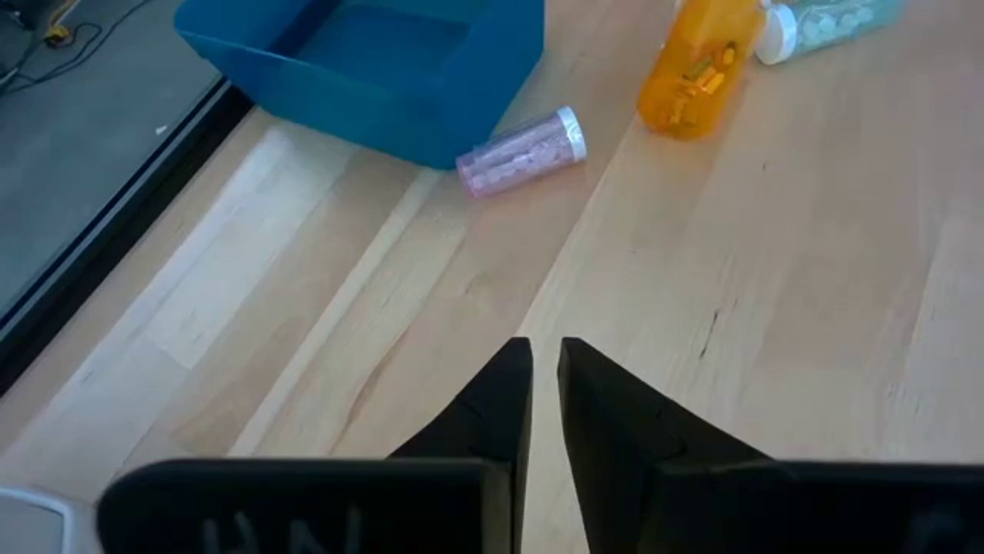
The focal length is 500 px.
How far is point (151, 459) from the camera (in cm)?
22.7
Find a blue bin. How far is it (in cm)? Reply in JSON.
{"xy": [405, 60], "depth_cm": 32.1}
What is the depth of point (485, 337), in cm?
22.4
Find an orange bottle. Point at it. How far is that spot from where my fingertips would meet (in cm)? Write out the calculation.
Where the fingertips would meet: at (542, 370), depth ≈ 11.0 cm
Orange bottle: at (695, 76), depth ≈ 23.4 cm
Ahead = object depth − fingertip depth = 23.4 − 11.0 = 12.4 cm
Right of the fingertips ≈ 8.4 cm
Down from the fingertips ≈ -11.7 cm
Distance = √(ahead² + right² + down²) = √(12.4² + 8.4² + (-11.7)²) = 19.0 cm
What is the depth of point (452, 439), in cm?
6.4
